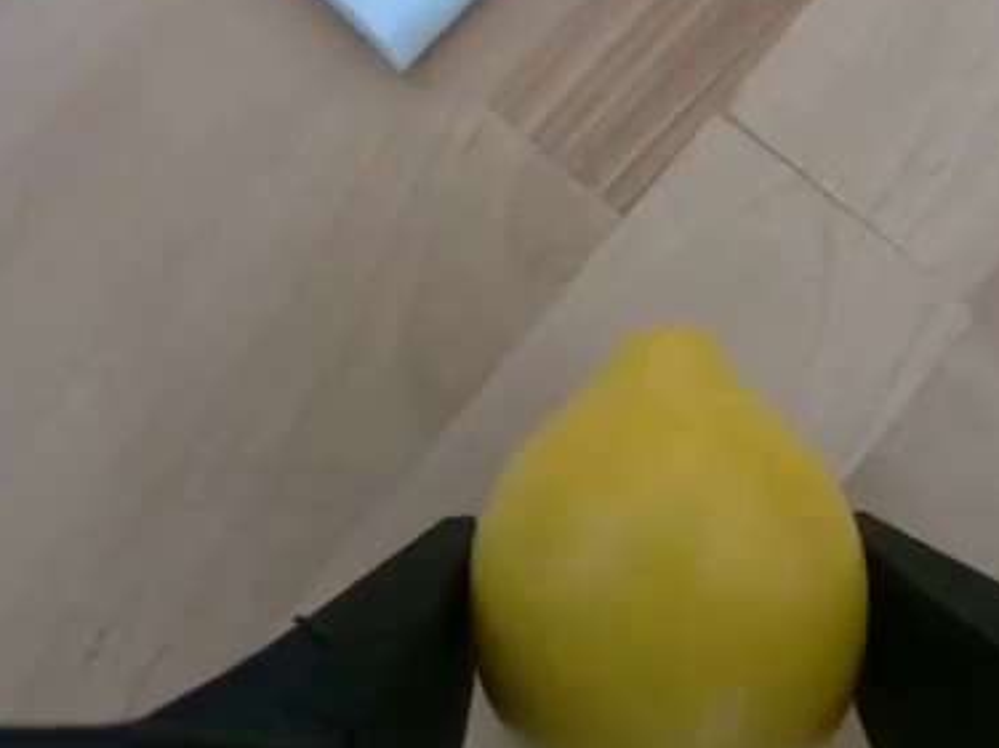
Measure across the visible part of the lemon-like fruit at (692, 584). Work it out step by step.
True span ≈ 4.0 cm
Edges: (524, 738), (825, 464)
Span in the image = √((825 − 524)² + (738 − 464)²) = 407 px
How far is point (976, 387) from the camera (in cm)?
12.0
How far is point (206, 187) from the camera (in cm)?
12.5
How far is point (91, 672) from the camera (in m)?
0.12
